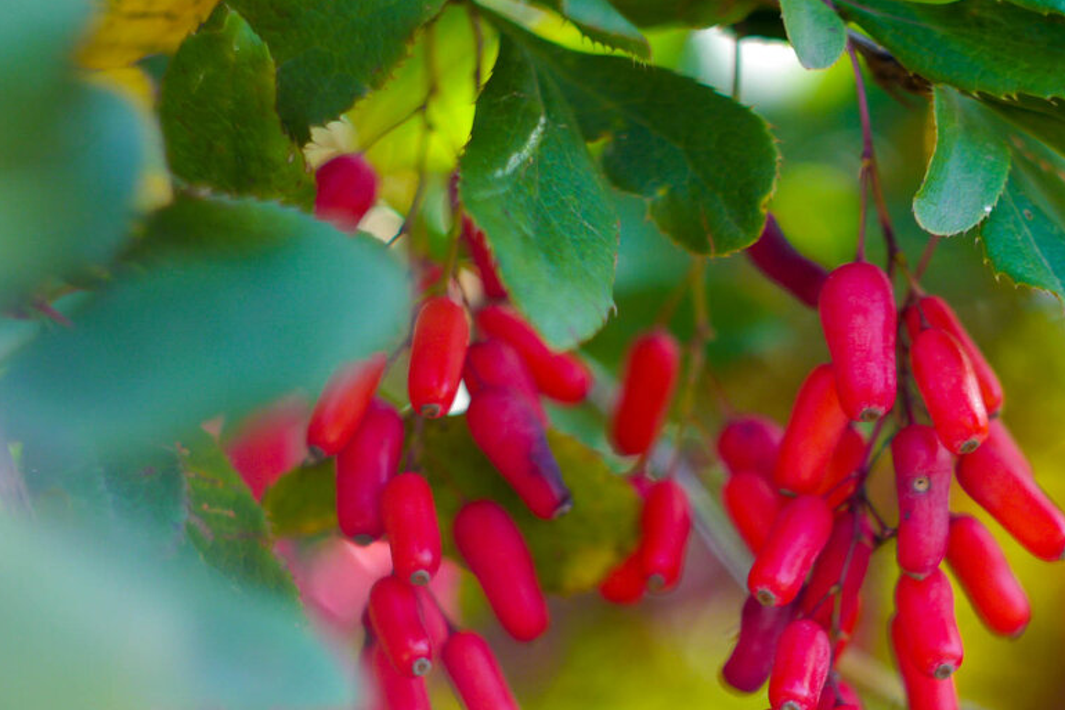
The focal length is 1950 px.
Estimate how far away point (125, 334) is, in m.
0.109
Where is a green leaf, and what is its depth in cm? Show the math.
Position in the image: (208, 325)
Edge pixels: (6, 402), (394, 259)
Size in the image = √((394 - 6)² + (402 - 259)²) = 414 px
True size ≈ 2.3 cm
Depth = focal length · true size / size in the image = 1950 · 2.3 / 414 = 10.8 cm
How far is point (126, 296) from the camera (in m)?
0.110
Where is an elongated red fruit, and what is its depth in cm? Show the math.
Position in the image: (862, 338)
Edge pixels: (854, 262), (870, 421)
Size in the image = √((870 - 854)² + (421 - 262)²) = 160 px
True size ≈ 1.1 cm
Depth = focal length · true size / size in the image = 1950 · 1.1 / 160 = 13.4 cm
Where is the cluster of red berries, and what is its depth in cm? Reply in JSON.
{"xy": [843, 532], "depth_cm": 14.7}
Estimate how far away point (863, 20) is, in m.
0.132
